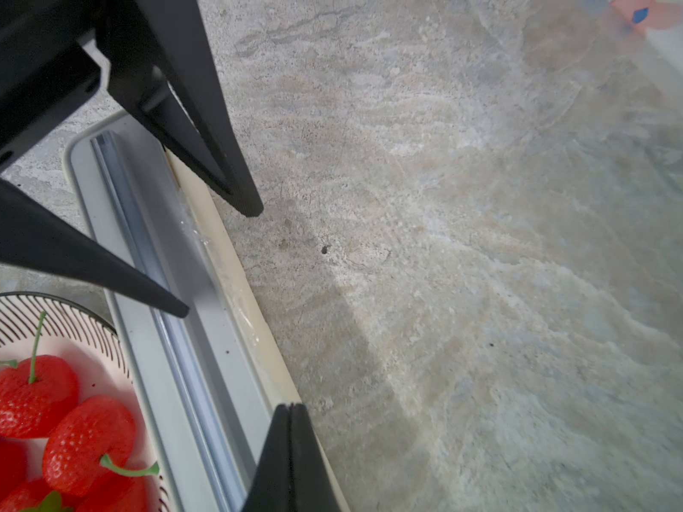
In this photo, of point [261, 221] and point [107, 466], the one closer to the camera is point [107, 466].
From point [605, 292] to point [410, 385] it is 11.9 centimetres.
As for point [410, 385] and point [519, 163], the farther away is point [519, 163].
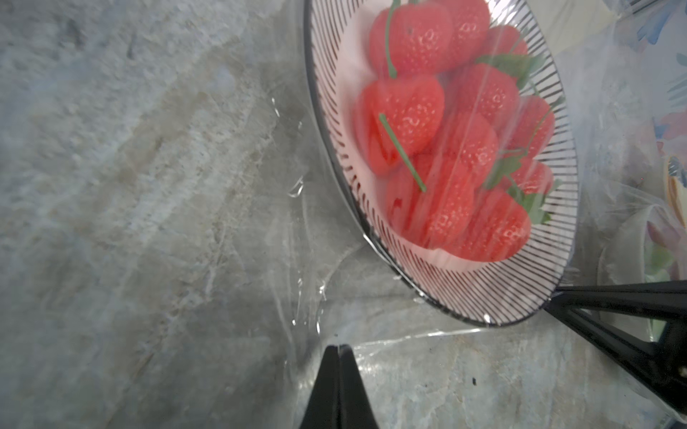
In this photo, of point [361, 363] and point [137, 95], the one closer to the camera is point [137, 95].
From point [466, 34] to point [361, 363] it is 16.2 centimetres.
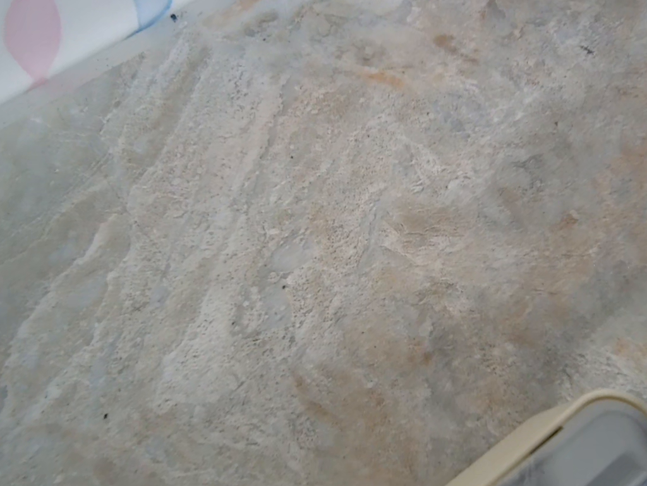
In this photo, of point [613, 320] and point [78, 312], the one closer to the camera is point [613, 320].
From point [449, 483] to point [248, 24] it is 25.4 centimetres.
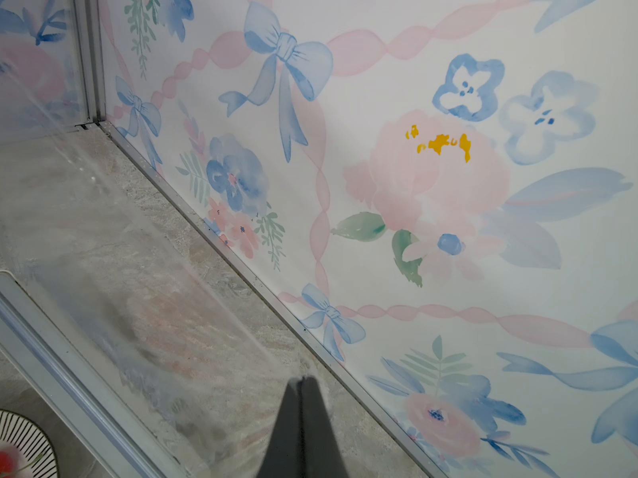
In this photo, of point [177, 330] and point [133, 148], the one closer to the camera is point [177, 330].
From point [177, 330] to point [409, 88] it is 47.6 centimetres.
